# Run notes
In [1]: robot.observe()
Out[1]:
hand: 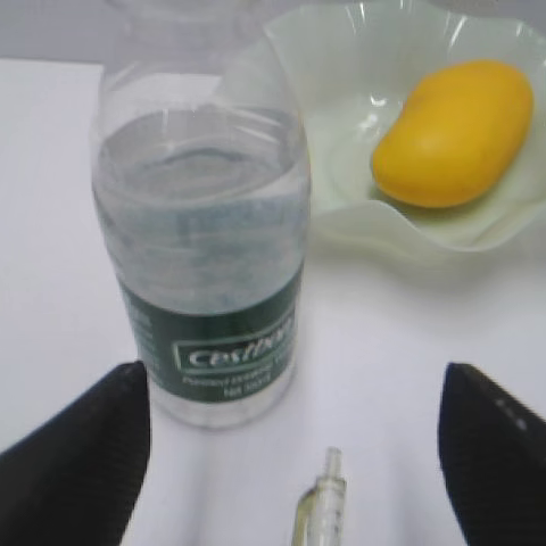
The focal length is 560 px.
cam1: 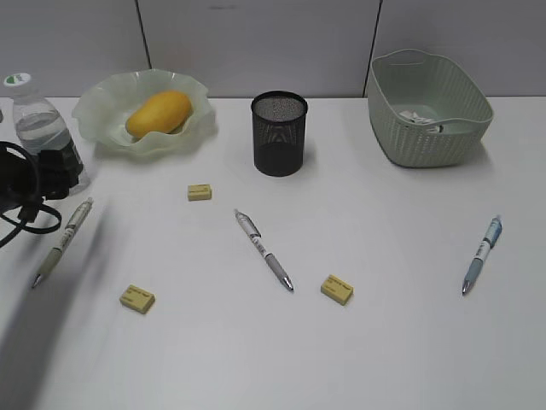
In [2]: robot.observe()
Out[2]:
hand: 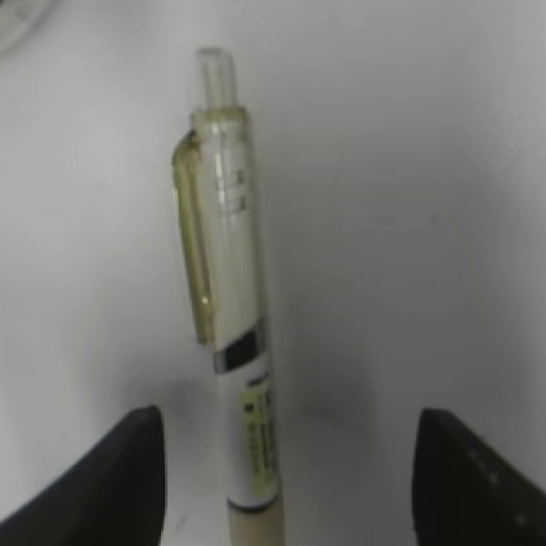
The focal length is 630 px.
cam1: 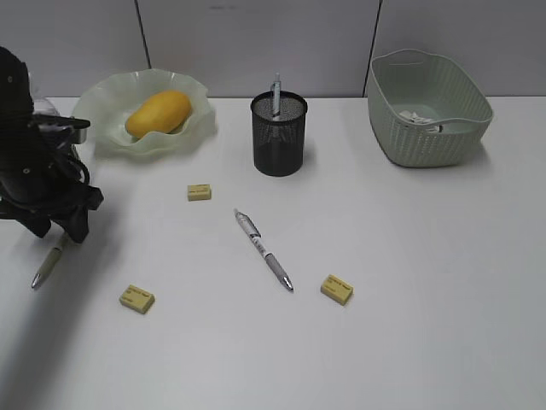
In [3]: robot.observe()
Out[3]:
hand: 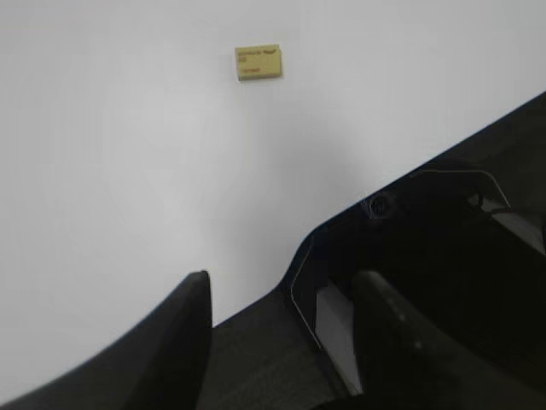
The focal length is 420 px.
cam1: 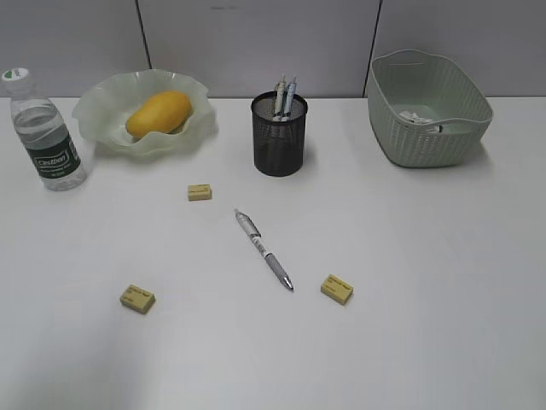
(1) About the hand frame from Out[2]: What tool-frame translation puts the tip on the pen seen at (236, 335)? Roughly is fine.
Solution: 10mm left / 17mm up / 15mm forward
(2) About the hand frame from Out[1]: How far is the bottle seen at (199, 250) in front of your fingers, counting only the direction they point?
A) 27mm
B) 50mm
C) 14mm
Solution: A
